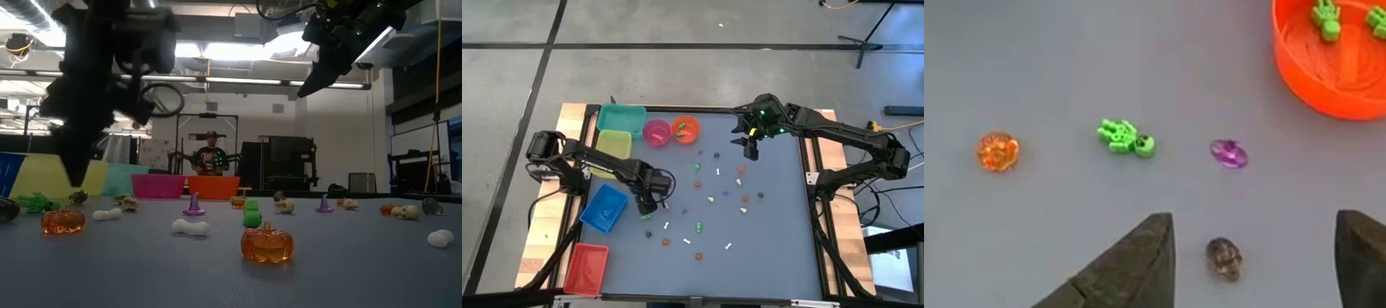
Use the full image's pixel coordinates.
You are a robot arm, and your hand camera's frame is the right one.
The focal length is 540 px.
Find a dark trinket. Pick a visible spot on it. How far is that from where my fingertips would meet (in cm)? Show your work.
Where the fingertips would meet: pixel (1255, 244), depth ≈ 10.9 cm
Dark trinket: pixel (1224, 257), depth ≈ 29.4 cm
Ahead = object depth - fingertip depth = 29.4 - 10.9 = 18.5 cm
Right of the fingertips ≈ 0.1 cm
Down from the fingertips ≈ 3.9 cm
Distance = √(ahead² + right² + down²) = √(18.5² + 0.1² + 3.9²) = 18.9 cm
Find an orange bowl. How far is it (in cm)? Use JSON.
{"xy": [1366, 29], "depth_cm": 37.2}
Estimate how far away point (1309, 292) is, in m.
0.302
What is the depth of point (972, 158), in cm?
31.8
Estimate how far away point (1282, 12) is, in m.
0.349
